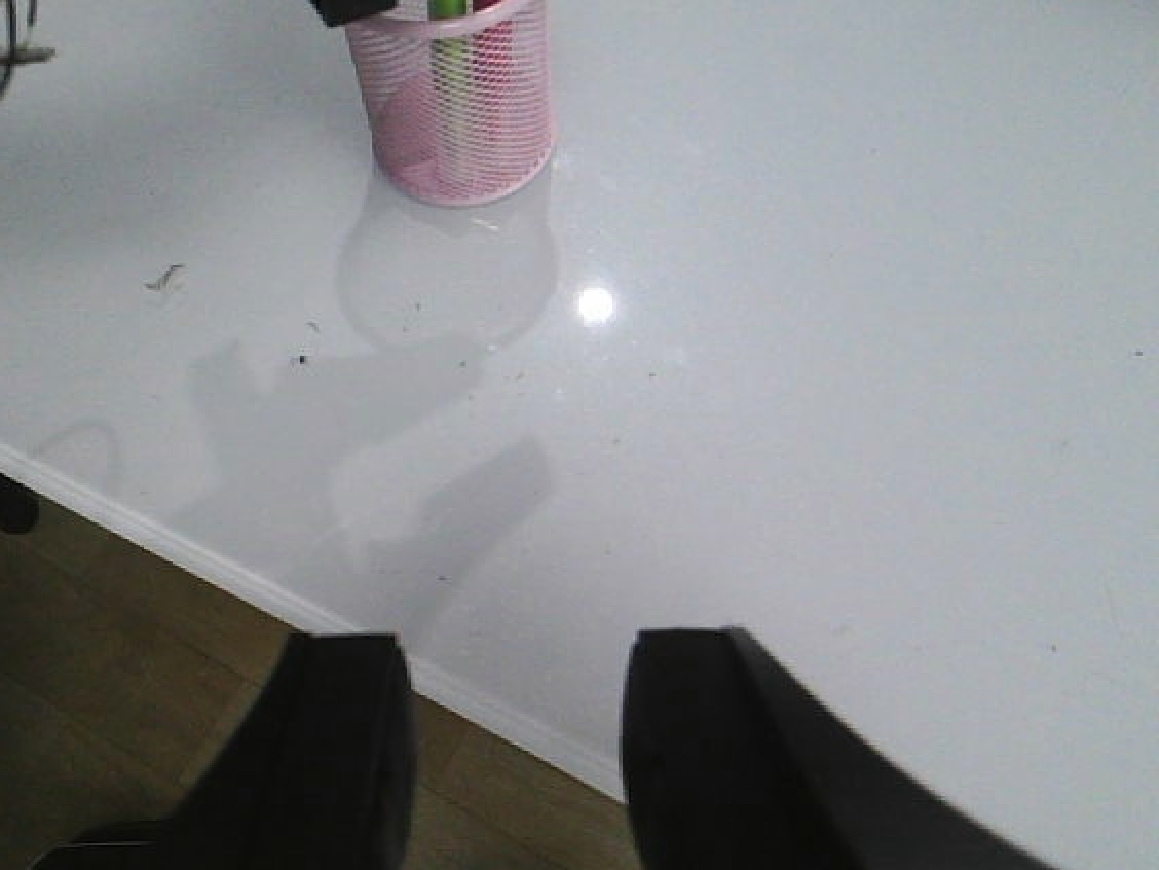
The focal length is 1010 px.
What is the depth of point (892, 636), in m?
0.344
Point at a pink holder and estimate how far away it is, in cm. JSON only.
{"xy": [457, 89], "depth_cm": 37.7}
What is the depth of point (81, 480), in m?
0.390
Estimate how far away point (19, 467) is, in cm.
39.5
